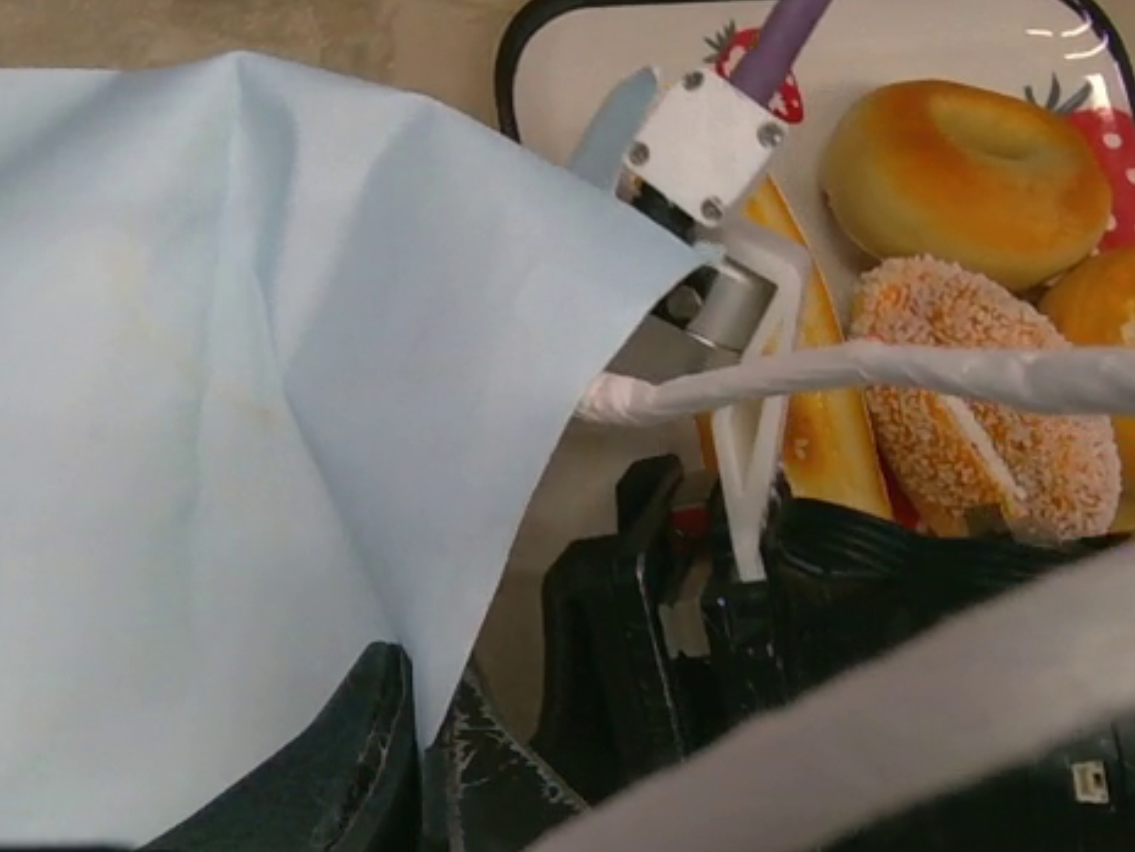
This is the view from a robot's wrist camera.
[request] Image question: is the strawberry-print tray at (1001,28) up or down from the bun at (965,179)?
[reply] up
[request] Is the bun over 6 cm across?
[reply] yes
